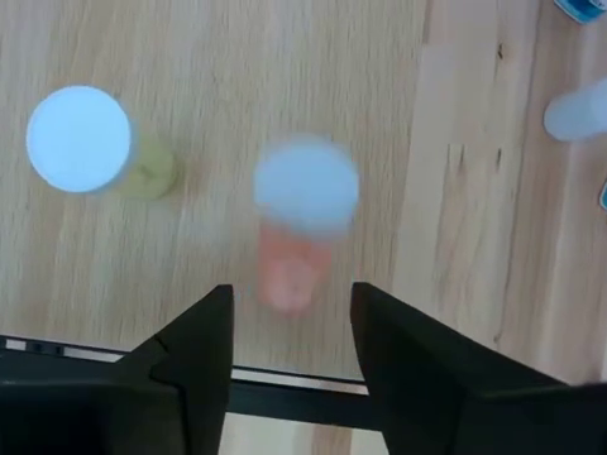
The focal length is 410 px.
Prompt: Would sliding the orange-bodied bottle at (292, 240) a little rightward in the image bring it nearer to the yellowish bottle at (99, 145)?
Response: no

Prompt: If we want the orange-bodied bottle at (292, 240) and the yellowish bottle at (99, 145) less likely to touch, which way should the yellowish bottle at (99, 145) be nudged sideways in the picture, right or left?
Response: left

